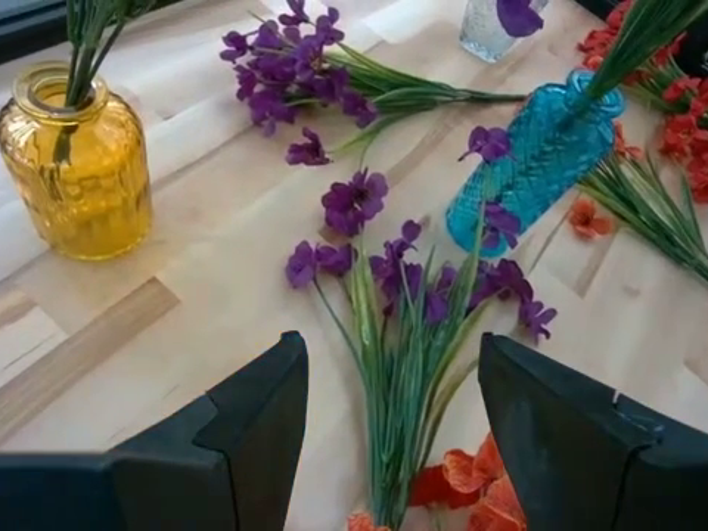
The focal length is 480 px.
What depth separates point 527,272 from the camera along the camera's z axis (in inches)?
14.09

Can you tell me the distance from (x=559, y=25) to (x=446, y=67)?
0.217 meters

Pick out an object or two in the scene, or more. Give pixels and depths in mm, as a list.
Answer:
- purple sprig (397, 301): 301 mm
- yellow vase (75, 162): 211 mm

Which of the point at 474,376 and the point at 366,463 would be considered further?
the point at 474,376

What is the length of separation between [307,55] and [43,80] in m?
0.181

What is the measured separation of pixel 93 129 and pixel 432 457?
0.239 meters

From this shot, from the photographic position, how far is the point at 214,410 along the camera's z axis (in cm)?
6.8

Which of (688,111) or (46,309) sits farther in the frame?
(688,111)

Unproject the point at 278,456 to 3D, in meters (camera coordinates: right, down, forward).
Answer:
(-0.012, 0.031, 0.077)

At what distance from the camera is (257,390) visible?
7.5 centimetres

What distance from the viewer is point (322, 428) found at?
258mm

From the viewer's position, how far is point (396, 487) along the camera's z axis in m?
0.243

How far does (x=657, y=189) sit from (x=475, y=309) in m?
0.271

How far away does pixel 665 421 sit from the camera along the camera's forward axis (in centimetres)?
6.6

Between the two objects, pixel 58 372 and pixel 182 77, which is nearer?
pixel 58 372

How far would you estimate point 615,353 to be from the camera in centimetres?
34.3

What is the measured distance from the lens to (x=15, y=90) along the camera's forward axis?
20.0cm

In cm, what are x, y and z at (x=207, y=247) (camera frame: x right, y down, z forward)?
(-9.0, -1.1, 29.3)
